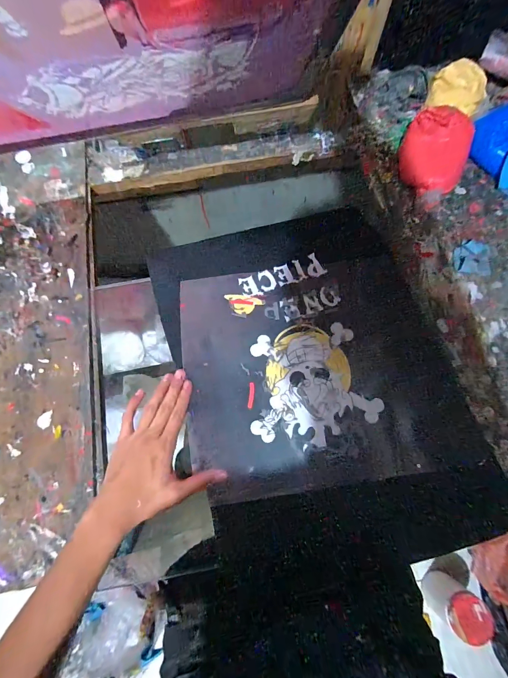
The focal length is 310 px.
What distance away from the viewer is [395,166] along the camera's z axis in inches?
20.52

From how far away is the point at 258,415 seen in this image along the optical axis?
412 mm

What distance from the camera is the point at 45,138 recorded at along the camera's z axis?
1.372ft

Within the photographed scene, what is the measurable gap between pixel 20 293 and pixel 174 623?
0.508 meters

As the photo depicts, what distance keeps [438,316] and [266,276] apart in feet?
0.854

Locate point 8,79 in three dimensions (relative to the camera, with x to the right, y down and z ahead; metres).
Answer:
(-0.237, -0.250, 0.298)

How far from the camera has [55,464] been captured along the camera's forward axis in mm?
404

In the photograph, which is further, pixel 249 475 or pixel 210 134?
pixel 210 134

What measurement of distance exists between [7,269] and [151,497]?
0.409m

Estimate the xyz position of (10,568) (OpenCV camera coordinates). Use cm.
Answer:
(-29.2, 27.6, 36.8)

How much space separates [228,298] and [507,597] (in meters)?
0.770

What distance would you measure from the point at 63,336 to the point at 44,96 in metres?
0.289

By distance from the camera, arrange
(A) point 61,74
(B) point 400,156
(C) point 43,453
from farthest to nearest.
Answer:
(B) point 400,156, (C) point 43,453, (A) point 61,74

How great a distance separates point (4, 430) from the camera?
414 mm

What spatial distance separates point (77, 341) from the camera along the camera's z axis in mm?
448

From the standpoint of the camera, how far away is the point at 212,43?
11.94 inches

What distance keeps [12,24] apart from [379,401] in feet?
1.674

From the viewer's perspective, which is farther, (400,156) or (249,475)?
(400,156)

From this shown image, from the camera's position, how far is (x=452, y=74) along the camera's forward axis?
51.8 centimetres

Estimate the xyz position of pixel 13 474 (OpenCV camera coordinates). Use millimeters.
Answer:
(-312, 176, 399)

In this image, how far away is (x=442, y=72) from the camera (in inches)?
20.50

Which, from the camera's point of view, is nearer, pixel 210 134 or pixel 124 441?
pixel 124 441

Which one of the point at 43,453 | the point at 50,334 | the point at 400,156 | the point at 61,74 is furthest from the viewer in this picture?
the point at 400,156
